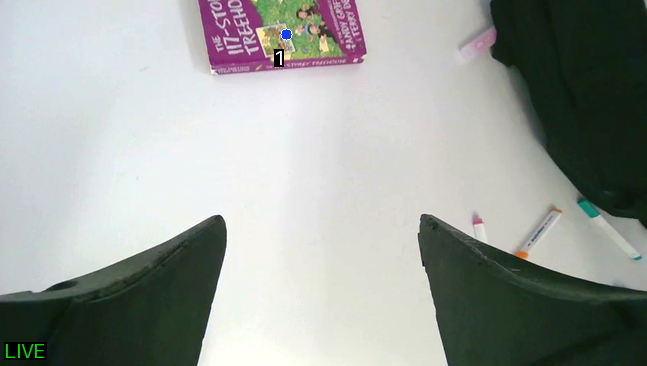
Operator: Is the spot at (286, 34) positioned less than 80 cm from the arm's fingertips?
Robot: yes
